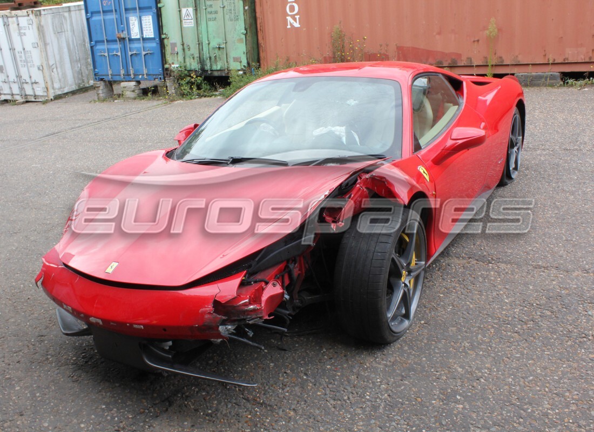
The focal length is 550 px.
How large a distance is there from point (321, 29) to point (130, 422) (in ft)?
32.5

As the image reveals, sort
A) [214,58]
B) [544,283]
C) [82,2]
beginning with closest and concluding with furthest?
[544,283]
[214,58]
[82,2]

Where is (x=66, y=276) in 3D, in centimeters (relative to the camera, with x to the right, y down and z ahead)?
(-105, 27, 251)

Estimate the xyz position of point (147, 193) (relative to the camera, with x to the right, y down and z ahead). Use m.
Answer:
(-0.81, -0.12, 2.97)

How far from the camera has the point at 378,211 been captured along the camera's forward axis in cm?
278

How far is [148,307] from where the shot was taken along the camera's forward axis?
221 centimetres

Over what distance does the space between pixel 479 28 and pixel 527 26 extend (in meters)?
0.79

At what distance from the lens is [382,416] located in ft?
7.77

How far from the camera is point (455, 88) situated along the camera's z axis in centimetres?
428

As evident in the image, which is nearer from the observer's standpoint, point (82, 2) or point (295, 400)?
point (295, 400)

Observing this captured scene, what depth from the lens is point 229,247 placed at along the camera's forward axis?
2.38m

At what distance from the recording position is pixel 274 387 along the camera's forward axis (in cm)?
259

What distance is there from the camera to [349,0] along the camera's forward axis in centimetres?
1064

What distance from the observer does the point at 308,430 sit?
2.31m

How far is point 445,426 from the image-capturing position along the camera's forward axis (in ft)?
7.50

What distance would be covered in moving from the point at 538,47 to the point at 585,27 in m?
0.75

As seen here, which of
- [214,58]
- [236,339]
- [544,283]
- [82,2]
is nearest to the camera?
[236,339]

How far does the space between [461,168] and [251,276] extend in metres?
1.86

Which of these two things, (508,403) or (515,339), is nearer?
(508,403)

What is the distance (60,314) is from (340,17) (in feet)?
31.1

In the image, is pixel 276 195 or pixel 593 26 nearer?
pixel 276 195

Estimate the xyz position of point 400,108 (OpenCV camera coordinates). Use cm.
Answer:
(62, -64, 330)

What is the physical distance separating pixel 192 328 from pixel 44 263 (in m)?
0.98
